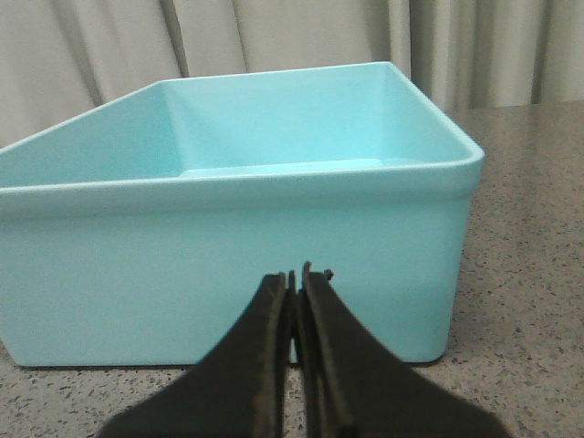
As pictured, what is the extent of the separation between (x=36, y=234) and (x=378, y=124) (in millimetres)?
346

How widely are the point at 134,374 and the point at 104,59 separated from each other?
21.39 inches

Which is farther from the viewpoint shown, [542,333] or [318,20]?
[318,20]

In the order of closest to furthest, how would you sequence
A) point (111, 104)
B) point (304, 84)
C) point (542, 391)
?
1. point (542, 391)
2. point (111, 104)
3. point (304, 84)

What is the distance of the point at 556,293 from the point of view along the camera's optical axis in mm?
250

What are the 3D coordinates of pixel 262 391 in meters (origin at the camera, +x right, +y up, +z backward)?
(-0.004, -0.026, -0.062)

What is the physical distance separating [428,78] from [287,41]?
211 millimetres

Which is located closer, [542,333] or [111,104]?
[542,333]

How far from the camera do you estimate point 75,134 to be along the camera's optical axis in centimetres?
31.0

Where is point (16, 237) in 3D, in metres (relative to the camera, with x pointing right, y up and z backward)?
(-0.119, -0.016, -0.196)

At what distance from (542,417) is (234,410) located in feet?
0.569

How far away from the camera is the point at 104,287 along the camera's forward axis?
20.6 cm

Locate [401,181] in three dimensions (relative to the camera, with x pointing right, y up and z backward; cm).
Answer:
(4.1, 0.7, -16.7)

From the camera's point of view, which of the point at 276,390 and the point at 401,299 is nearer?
the point at 276,390

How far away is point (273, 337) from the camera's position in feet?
0.270

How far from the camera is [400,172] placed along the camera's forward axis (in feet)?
0.541

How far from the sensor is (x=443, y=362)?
8.35 inches

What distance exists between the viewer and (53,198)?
18.3 centimetres

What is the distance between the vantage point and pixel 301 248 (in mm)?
188

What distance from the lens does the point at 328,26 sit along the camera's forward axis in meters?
0.618

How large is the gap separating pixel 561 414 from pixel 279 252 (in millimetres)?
130

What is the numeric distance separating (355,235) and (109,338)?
0.438ft

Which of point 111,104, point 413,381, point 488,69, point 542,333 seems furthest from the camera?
point 488,69
